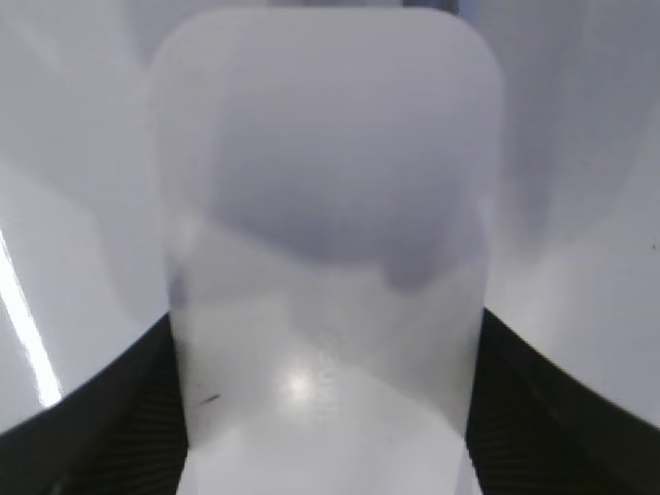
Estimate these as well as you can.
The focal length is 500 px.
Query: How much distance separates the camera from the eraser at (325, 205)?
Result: The camera is 3.6 in from the eraser at (325, 205).
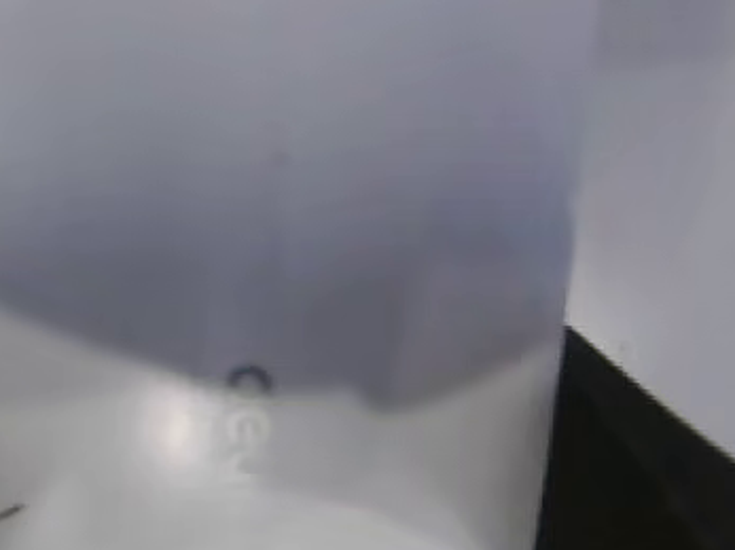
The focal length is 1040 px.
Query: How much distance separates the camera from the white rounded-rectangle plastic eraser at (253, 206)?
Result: The camera is 3.6 in from the white rounded-rectangle plastic eraser at (253, 206).
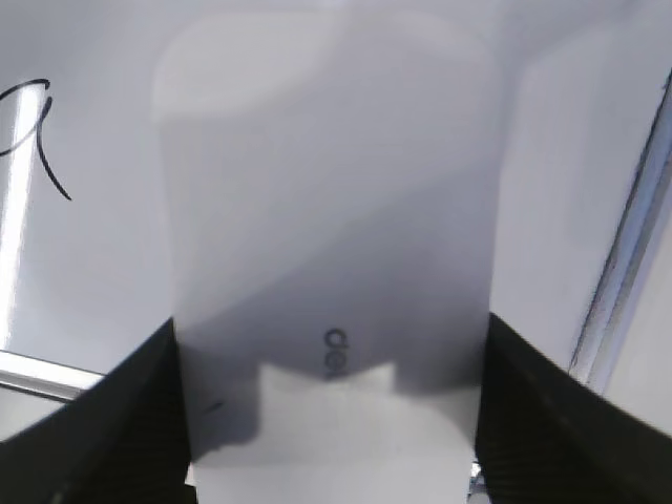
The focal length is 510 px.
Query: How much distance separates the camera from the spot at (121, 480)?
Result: The camera is 2.8 in from the spot at (121, 480).
